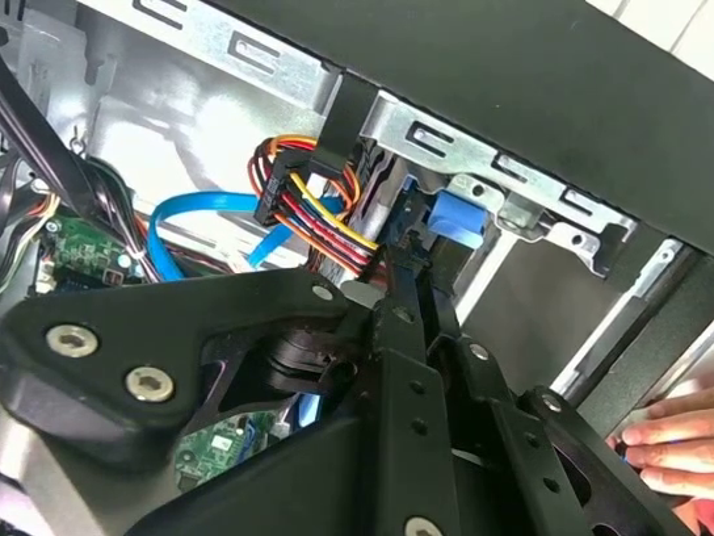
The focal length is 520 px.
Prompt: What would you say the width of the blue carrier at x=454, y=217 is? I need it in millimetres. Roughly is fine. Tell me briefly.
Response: Just about 17 millimetres.

